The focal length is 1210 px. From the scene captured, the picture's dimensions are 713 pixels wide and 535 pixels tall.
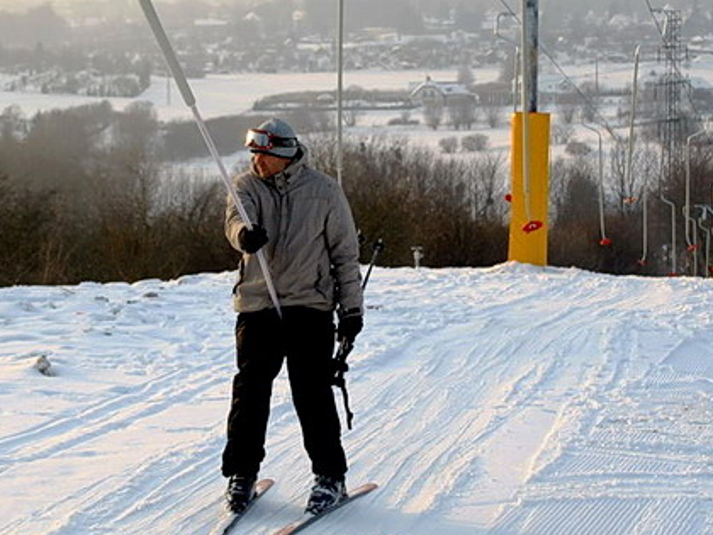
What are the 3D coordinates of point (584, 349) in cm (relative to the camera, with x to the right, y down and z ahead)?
(202, 72, 1066)

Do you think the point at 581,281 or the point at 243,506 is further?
the point at 581,281

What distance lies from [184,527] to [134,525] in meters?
0.24

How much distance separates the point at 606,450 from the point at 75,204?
44.0 metres

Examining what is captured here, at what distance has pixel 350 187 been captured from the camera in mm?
47764

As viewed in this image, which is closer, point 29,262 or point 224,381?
point 224,381

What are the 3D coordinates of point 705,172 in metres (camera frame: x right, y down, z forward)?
(18.80, -5.12, 64.78)

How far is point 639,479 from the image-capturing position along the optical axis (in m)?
6.74

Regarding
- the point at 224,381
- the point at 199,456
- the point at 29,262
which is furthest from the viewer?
the point at 29,262

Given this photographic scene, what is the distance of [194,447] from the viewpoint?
7.36 m

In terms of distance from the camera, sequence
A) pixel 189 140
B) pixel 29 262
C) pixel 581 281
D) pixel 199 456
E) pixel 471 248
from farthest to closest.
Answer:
1. pixel 189 140
2. pixel 471 248
3. pixel 29 262
4. pixel 581 281
5. pixel 199 456

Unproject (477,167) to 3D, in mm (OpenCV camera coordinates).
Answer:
(6531, -5387, 64809)

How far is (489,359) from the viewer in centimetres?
1030

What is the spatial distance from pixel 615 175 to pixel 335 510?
6481 centimetres

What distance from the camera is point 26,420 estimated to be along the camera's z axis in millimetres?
7956

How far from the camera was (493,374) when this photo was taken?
381 inches

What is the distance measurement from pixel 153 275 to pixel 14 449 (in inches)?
1082

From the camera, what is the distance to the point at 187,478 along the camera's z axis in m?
6.74

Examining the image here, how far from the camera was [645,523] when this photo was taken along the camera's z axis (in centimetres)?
596

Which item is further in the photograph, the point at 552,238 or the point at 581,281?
the point at 552,238

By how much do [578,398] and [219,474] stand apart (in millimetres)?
3138

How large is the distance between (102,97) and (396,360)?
67.0 m

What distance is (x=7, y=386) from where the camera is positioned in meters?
8.90
